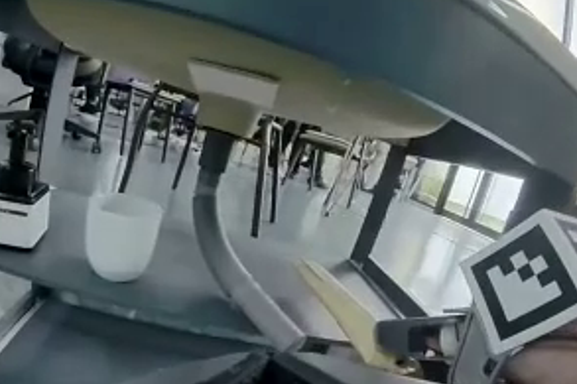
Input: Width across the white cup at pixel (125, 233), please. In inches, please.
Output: 2.9
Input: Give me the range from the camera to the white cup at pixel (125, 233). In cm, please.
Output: 28.4
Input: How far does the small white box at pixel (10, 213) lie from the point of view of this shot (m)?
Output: 0.264
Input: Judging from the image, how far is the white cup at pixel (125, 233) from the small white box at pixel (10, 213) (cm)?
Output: 13.5
